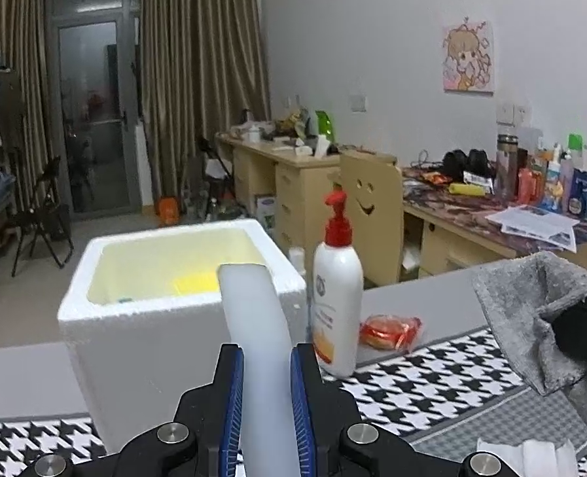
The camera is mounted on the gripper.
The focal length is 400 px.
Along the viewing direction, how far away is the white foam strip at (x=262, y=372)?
0.12 m
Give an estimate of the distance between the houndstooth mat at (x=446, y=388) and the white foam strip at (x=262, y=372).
0.35 m
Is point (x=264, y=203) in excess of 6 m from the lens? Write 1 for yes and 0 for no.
0
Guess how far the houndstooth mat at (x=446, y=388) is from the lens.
0.40 m
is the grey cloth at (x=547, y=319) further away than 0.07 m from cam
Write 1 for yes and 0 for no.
1
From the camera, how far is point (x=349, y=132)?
2.49 m
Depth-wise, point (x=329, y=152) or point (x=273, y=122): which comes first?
Point (x=329, y=152)
